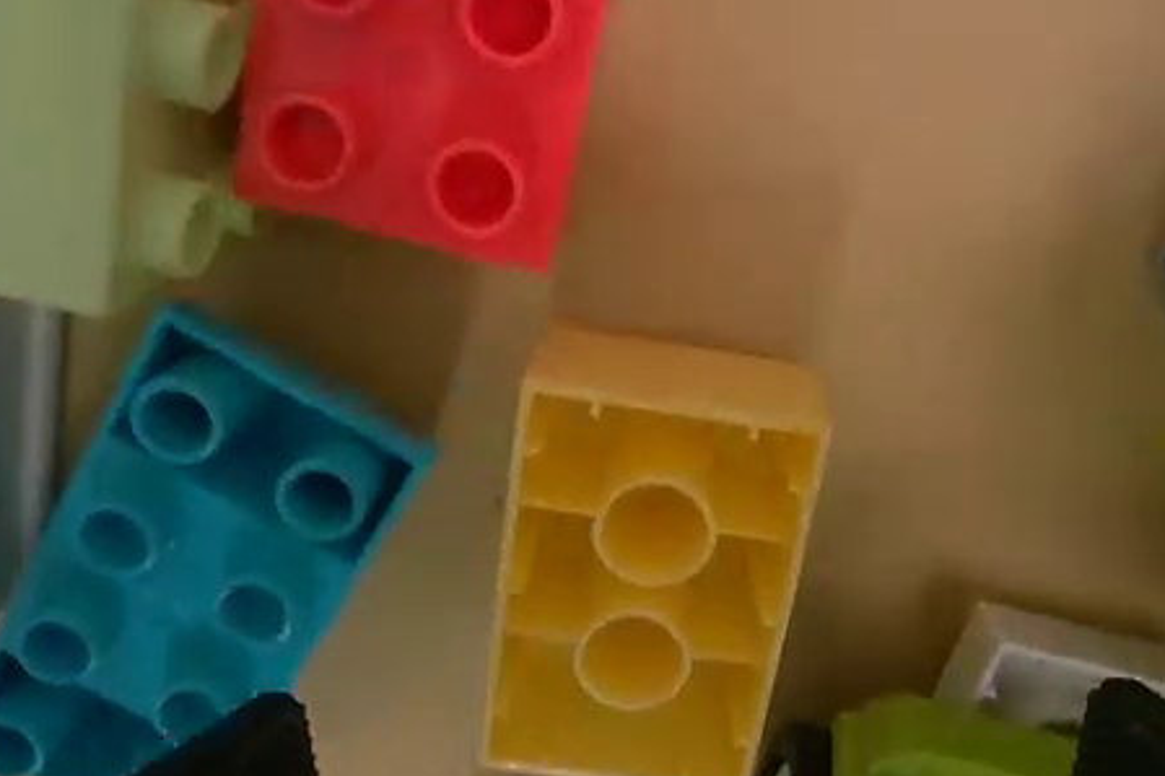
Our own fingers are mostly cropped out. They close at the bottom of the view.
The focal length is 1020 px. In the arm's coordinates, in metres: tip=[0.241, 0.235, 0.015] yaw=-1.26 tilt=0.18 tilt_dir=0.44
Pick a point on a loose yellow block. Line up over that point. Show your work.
Loose yellow block: at (652, 561)
Spot straight below the gripper: (703, 624)
Gap right in the picture ≈ -0.005 m
Gap up in the picture ≈ 0.009 m
Picture right, in the arm's axes = (cos(yaw), sin(yaw)) = (cos(-1.26), sin(-1.26)) = (0.306, -0.952)
Picture up, in the arm's axes = (-sin(yaw), cos(yaw)) = (0.952, 0.306)
Move = gap right × picture right + gap up × picture up = -0.005 × (0.306, -0.952) + 0.009 × (0.952, 0.306) = (0.007, 0.008) m
New position = tip + move = (0.241, 0.235) + (0.007, 0.008) = (0.248, 0.243) m
Length of the move = √(0.007² + 0.008²) = 0.011 m
Lined up already (within 0.02 m)? 0.011 < 0.02, so yes
